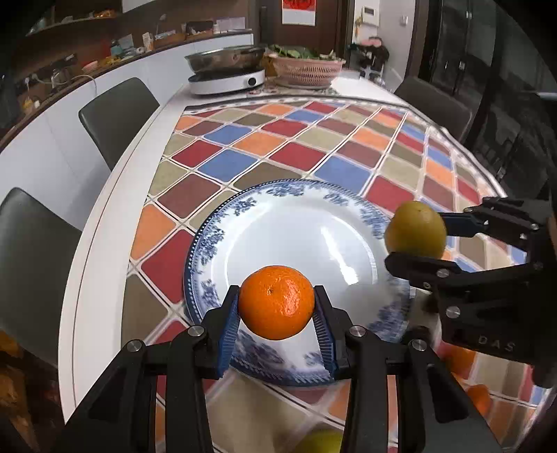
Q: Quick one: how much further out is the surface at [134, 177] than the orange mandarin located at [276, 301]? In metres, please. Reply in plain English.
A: It's 0.203 m farther away.
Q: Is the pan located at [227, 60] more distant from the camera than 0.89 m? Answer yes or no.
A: no
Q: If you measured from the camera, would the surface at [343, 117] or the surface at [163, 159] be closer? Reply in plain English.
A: Looks like the surface at [163, 159].
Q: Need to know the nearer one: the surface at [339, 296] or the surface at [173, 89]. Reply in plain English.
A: The surface at [339, 296] is closer.
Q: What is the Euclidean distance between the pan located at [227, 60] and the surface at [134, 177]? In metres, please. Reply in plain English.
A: Around 0.429 m, point to point.
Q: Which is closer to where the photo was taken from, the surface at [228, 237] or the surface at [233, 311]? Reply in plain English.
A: The surface at [233, 311].
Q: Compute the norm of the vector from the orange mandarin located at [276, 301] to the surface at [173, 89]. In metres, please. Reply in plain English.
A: Close to 1.878 m.
